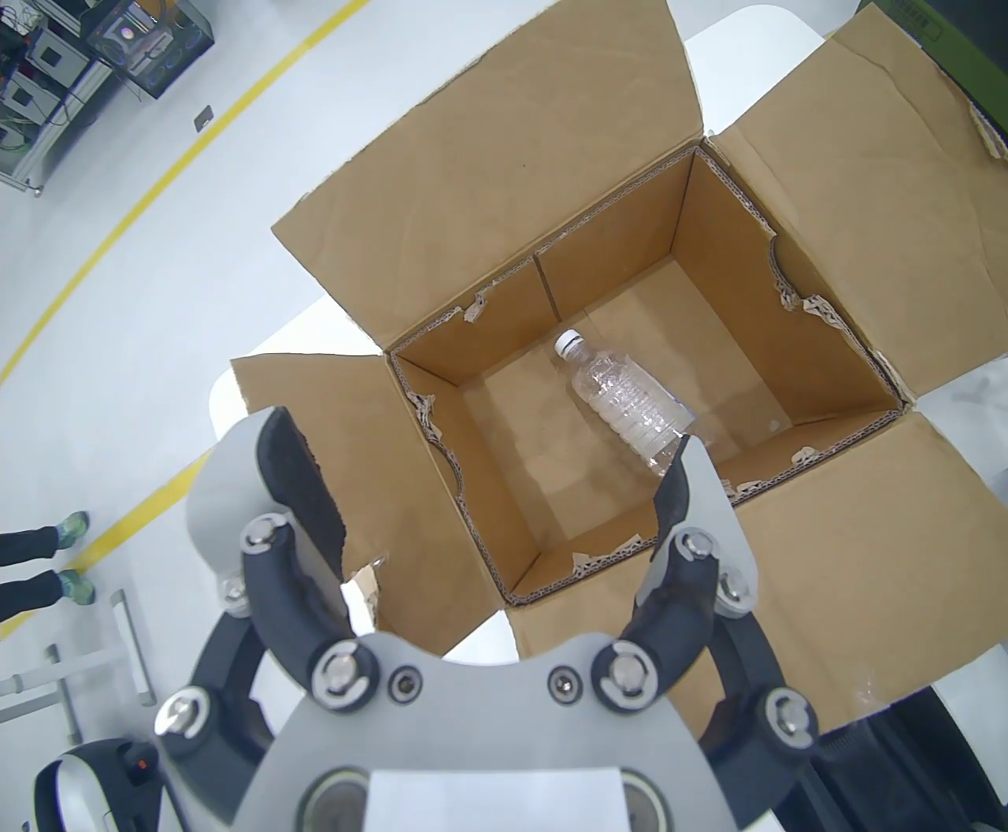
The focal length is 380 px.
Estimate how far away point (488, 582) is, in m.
0.280
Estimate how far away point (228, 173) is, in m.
1.577
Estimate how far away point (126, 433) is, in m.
1.570
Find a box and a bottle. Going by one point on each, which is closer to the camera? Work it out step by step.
Box: at (809, 267), depth ≈ 23.9 cm
Bottle: at (617, 388), depth ≈ 39.0 cm
Depths: 23.9 < 39.0
Answer: box
